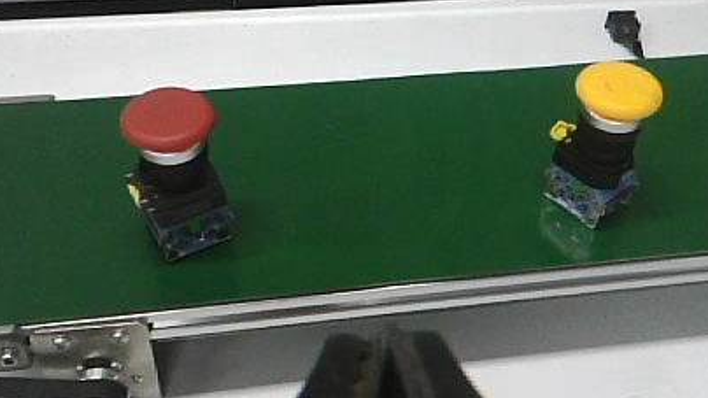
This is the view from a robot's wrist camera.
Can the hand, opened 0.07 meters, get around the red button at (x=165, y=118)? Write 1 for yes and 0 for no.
1
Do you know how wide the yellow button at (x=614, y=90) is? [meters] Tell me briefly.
Just about 0.037 meters.
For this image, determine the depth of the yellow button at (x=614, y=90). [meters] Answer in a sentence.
It's about 0.378 meters away.
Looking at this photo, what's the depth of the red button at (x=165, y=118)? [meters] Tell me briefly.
Roughly 0.363 meters from the viewpoint.
